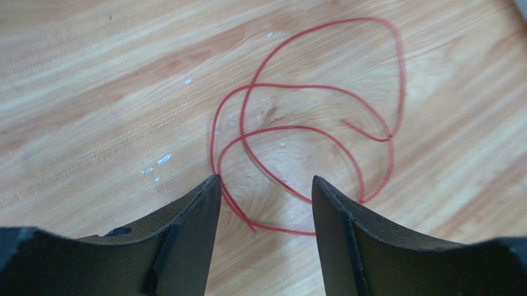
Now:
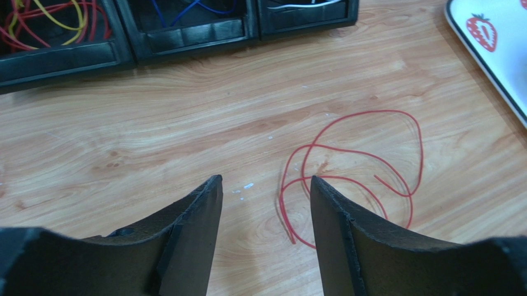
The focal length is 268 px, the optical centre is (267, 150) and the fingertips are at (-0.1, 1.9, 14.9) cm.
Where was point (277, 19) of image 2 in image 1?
out of view
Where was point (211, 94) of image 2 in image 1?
[81, 21]
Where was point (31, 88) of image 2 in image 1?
out of view
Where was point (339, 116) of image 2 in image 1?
[289, 35]
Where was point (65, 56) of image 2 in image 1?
out of view
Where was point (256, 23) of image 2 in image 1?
out of view
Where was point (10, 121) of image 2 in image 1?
out of view
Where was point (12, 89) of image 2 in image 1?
out of view
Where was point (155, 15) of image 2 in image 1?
out of view
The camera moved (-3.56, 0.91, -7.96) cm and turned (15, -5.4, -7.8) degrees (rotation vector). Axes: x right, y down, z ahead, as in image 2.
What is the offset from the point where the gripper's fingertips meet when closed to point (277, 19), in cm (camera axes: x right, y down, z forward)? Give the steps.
Same point in image 1: out of view, so can't triangulate
Depth by eye ~ 27.0 cm
Right of the camera ~ 1.0 cm
Down from the camera ~ -13.4 cm
Offset = (right, down, depth) - fingertips = (1.0, -13.4, 27.0) - (-0.1, 1.9, 14.9) = (1.1, -15.3, 12.1) cm
Between the fingers? no
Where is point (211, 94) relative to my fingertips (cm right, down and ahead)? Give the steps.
Same point in image 1: (81, 21)
Lens distortion: small
Without the rotation = (81, 21) rotated by (-15, 5.4, 7.8) degrees = (142, 85)
Parallax in x = 142 - 211 = -69 px
Pixels from centre = 142 - 267 = -125 px
Depth = (focal length * move right - pixels from centre * move ahead) / parallax = (268 * (-3.56) - (-125) * (-7.96)) / (-69) = (-954.08 - 995) / (-69) = -1949.08 / (-69) = 28.2 cm
Right of the camera = (x - centre x) * depth / focal length = (211 - 267) * 28.2 / 268 = -5.9 cm
Down from the camera = (y - centre y) * depth / focal length = (94 - 150) * 28.2 / 268 = -5.9 cm
Offset = (right, down, depth) - fingertips = (-5.9, -5.9, 28.2) - (-0.1, 1.9, 14.9) = (-5.8, -7.8, 13.3) cm
Between the fingers? no
